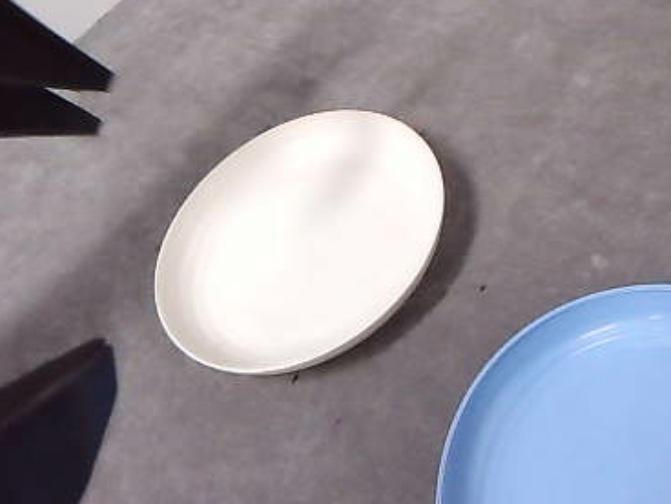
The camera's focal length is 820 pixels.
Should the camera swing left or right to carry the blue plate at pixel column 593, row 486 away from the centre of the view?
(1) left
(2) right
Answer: (1) left
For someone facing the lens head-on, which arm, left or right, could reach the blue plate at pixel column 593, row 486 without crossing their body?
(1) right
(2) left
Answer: (2) left
